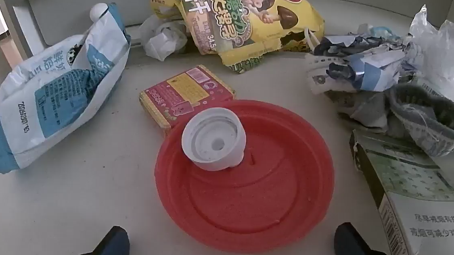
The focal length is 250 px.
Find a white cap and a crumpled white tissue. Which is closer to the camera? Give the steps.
White cap: at (214, 142), depth: about 12.6 cm
Crumpled white tissue: at (164, 38), depth: about 17.8 cm
Depths: 12.6 < 17.8
Closer: white cap
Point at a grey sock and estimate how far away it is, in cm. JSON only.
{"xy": [430, 119], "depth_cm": 11.1}
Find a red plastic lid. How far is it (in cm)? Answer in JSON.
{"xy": [244, 179], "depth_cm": 13.3}
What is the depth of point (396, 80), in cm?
13.1
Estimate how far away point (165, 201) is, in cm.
11.4
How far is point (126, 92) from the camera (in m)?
0.19
